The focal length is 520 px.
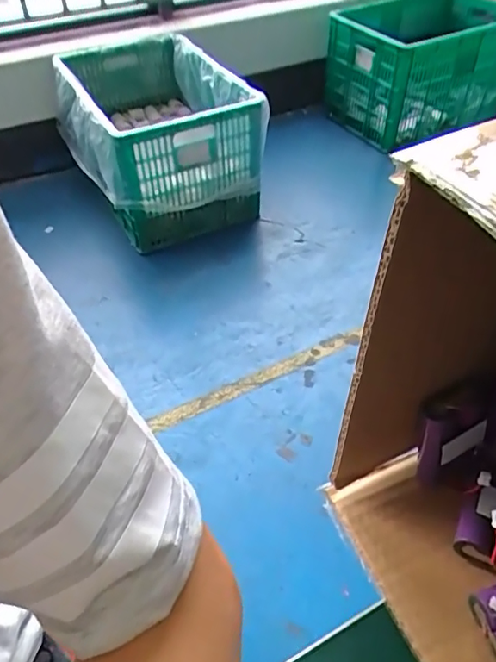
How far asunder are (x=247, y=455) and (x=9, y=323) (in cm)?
106.3

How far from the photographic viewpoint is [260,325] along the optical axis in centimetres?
145.6

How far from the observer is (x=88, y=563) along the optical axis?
183 millimetres

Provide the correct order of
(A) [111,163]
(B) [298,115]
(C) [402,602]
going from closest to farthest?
(C) [402,602] < (A) [111,163] < (B) [298,115]

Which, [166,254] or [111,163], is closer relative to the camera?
[111,163]

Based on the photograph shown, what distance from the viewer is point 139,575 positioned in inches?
7.73

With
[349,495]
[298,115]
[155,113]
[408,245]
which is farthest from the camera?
[298,115]

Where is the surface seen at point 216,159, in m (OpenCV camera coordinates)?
(-0.092, -0.502, 1.530)

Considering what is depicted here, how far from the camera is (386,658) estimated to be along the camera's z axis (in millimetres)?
259

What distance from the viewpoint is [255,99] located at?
1.47m

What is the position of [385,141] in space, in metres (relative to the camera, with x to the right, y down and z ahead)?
(0.524, -0.722, 1.987)

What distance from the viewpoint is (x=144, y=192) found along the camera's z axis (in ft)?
4.91

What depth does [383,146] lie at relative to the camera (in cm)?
199.8

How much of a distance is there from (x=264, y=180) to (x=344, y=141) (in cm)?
49.3

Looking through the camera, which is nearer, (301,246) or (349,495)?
(349,495)

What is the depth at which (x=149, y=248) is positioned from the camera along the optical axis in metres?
1.61

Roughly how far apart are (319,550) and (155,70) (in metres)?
1.62

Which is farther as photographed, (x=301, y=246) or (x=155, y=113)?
(x=155, y=113)

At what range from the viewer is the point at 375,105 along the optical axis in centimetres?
208.0

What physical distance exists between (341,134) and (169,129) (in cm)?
90.6

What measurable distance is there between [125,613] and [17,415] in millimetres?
90

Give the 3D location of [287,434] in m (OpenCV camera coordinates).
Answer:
(0.090, 0.238, 1.194)

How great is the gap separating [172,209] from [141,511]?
1.44 metres
